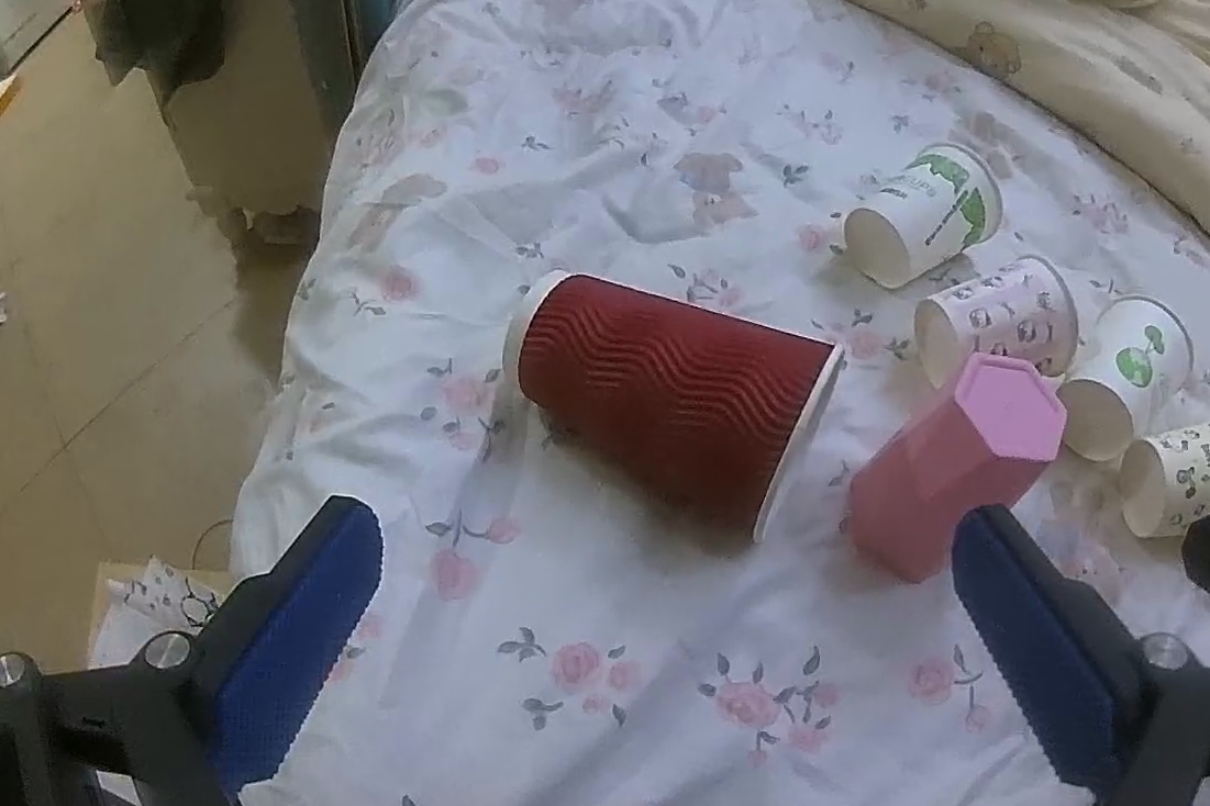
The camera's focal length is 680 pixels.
If I poke the pink hexagonal cup at 954,467 on its right side, will it slide toward the centre of the photo?
=> yes
Right or left: which direction should I push the pink hexagonal cup at 954,467 to widen its gap from the photo's centre line?
=> right
